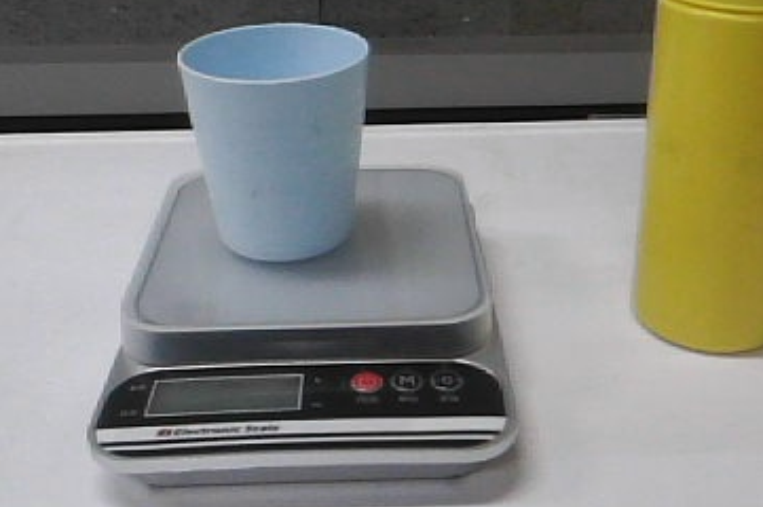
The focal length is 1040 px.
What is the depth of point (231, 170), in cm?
40.1
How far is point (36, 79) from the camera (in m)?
0.664
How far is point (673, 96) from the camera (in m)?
0.393
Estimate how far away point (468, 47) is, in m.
0.664
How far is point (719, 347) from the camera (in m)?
0.423
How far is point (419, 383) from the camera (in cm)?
37.6
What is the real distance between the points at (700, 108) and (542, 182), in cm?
20.5
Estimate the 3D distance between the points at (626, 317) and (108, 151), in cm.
35.1
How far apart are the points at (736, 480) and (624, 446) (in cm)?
4.0
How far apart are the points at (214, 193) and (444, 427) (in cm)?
13.4
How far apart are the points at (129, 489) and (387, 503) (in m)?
0.089
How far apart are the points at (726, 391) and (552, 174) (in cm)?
21.8
